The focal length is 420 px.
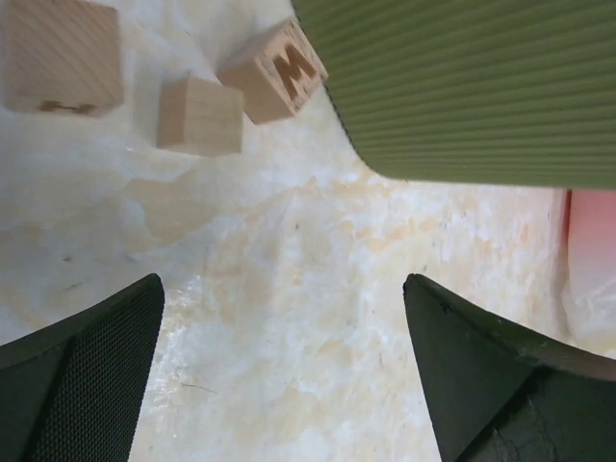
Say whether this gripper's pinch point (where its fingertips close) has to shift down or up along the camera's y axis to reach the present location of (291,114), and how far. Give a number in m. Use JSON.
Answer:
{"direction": "up", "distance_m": 0.069}

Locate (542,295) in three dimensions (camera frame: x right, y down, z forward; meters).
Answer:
(0.243, 0.067, 0.444)

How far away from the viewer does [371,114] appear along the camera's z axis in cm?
21.4

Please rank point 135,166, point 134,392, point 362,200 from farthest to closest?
1. point 362,200
2. point 135,166
3. point 134,392

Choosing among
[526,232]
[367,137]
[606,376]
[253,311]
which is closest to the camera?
[606,376]

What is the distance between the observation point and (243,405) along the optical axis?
0.204m

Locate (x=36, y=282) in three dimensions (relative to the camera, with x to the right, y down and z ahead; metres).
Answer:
(-0.097, 0.018, 0.141)

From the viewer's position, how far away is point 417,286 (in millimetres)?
137

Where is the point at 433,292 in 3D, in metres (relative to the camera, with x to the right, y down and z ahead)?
(0.037, 0.018, 0.126)

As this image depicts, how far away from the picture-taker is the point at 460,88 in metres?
0.173

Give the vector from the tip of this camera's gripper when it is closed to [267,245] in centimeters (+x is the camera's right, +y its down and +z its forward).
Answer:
(-1.2, -1.2, 5.8)

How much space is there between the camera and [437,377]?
0.389ft

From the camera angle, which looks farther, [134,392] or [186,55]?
[186,55]

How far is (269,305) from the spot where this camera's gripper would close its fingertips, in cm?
6.6

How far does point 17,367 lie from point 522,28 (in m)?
0.171

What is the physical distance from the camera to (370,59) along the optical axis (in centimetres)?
19.1

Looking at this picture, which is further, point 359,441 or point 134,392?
point 359,441

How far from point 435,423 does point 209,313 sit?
4.22 inches

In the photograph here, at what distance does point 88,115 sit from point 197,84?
4.1cm

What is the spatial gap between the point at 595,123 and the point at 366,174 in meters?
0.121

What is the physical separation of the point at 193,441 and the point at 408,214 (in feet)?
0.615

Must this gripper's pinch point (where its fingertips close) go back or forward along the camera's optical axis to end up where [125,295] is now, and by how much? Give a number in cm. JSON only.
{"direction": "back", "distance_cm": 2.9}

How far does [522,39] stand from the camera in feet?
0.482

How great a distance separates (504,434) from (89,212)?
0.482ft

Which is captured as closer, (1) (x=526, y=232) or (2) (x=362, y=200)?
(2) (x=362, y=200)

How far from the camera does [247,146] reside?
19.6 cm

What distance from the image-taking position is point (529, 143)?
173 mm
